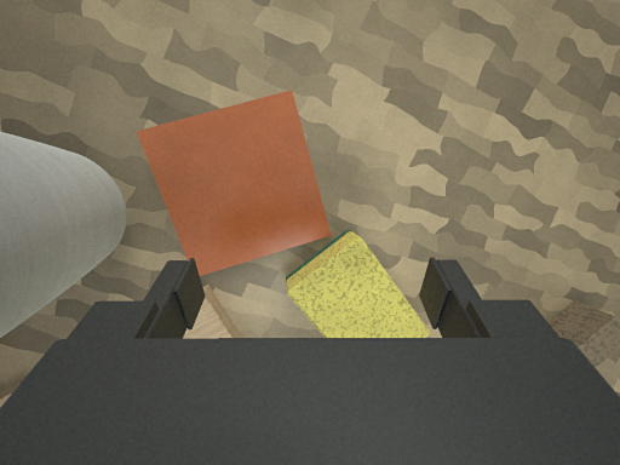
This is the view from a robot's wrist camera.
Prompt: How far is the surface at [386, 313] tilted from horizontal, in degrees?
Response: 0

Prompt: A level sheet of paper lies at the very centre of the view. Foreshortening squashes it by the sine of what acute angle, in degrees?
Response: 76

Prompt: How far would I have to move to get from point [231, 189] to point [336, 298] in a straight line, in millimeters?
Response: 100

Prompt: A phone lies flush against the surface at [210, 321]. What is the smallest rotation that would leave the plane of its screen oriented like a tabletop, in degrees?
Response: 0

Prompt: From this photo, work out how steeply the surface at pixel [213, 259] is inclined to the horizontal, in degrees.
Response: 0

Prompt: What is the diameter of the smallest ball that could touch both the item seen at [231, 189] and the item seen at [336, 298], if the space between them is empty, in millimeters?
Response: 4

